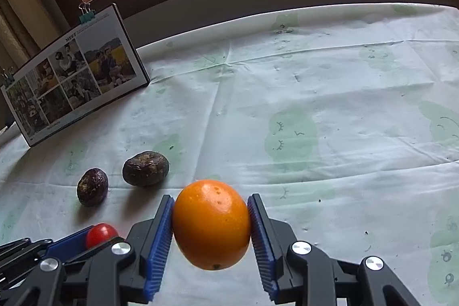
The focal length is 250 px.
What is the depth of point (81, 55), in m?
0.34
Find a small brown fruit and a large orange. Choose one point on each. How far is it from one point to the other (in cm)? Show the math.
Small brown fruit: at (147, 167), depth: about 20.0 cm
Large orange: at (210, 213), depth: about 10.0 cm
Difference across the image: about 5.3 cm
Depth difference = 20.0 - 10.0 = 10.0 cm
Distance = sqrt(difference across the image^2 + depth difference^2) = sqrt(5.3^2 + 10.0^2) = 11.3 cm
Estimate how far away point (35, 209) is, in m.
0.26
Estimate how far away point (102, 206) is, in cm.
22.1
